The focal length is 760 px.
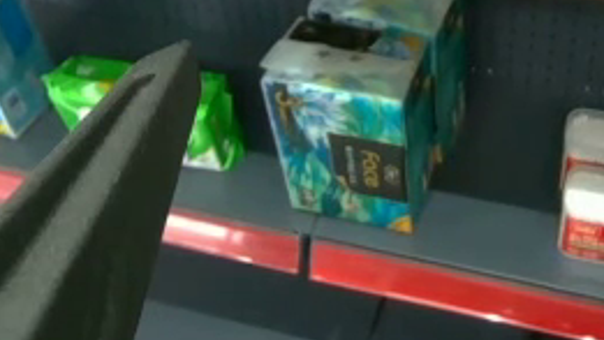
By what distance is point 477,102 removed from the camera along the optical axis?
864 millimetres

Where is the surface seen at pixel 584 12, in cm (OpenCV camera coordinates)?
(30.4, -16.8, 76.8)

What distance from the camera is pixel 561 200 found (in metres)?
0.706

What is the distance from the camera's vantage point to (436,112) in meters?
0.746

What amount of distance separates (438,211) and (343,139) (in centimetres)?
15.1

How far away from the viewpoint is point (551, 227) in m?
0.751

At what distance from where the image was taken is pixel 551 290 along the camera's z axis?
70.5 centimetres

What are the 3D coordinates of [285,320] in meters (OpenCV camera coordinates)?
(-0.017, 0.211, 1.110)

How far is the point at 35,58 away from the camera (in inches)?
35.77

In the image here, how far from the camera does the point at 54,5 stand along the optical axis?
106.7 cm

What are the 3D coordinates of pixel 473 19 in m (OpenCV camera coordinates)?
(0.193, -0.169, 0.826)

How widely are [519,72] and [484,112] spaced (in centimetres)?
6.3

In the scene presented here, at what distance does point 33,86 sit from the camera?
914 millimetres

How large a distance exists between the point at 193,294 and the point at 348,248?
451 millimetres

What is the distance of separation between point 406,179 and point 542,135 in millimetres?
214

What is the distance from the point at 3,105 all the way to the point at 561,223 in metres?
0.605

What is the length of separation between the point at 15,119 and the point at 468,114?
1.660ft

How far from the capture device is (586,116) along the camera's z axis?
2.434 ft
